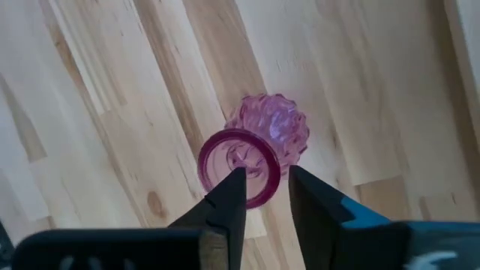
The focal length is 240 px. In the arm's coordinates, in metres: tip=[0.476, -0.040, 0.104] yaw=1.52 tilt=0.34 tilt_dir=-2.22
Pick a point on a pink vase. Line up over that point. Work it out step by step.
Pink vase: at (259, 143)
Where the gripper would land: (269, 175)
Error right in the picture ≈ -0.006 m
Error up in the picture ≈ 0.014 m
Picture right, in the arm's axes = (cos(yaw), sin(yaw)) = (cos(1.52), sin(1.52)) = (0.051, 0.999)
Picture up, in the arm's axes = (-sin(yaw), cos(yaw)) = (-0.999, 0.051)
Move = error right * picture right + error up * picture up = -0.006 * (0.051, 0.999) + 0.014 * (-0.999, 0.051) = (-0.014, -0.005) m
Target = tip + move = (0.476, -0.040) + (-0.014, -0.005) = (0.462, -0.045) m
Distance to move = sqrt((-0.014)^2 + (-0.005)^2) = 0.015 m
Lined up before the move (within 0.02 m)? 0.015 < 0.02, so yes
